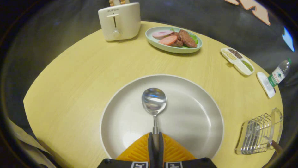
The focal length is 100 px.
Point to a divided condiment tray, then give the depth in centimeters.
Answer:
(237, 60), 29.8 centimeters

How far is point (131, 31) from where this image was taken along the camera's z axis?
329 mm

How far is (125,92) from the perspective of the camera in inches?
7.32

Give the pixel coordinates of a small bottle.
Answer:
(279, 72)

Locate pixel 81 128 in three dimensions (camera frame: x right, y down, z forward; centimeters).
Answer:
(-14.3, 9.9, 16.3)

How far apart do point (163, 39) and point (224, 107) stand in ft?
1.01

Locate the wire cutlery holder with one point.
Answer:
[257,133]

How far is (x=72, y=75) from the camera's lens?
261 mm

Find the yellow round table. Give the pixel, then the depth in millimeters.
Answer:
[79, 79], 247 millimeters

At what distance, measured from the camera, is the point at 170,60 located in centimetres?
28.6

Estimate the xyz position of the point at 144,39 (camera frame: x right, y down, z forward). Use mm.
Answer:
(-21, -202, 371)

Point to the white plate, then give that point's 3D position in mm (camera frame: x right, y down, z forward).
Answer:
(205, 102), at (109, 38, 176)

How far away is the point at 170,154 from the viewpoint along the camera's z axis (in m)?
0.08

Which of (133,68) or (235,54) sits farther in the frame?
(235,54)

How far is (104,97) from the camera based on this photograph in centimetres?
20.9

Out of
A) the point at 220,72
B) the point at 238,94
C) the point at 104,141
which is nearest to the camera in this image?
the point at 104,141

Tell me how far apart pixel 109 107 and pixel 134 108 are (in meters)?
0.04

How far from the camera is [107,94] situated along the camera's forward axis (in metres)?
0.21

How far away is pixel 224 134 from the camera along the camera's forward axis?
0.482 feet

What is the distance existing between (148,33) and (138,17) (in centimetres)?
10.0

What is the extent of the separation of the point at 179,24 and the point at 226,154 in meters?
0.73

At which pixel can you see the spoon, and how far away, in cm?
(154,102), 17.5 cm

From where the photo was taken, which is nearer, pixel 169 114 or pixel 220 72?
pixel 169 114
